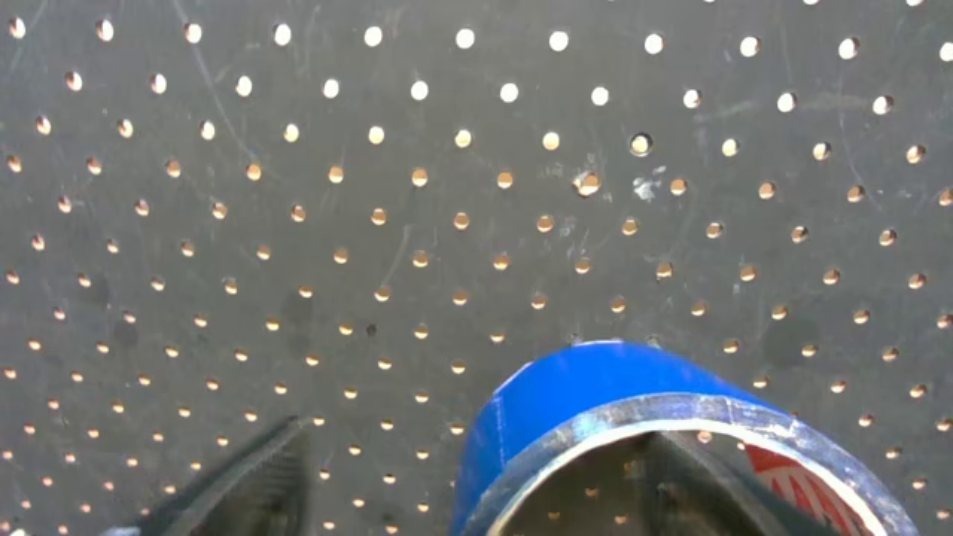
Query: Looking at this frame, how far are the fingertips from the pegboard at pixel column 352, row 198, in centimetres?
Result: 8.4 centimeters.
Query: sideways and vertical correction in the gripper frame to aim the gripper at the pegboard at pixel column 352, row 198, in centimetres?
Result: 3.9 centimeters left and 2.2 centimeters up.
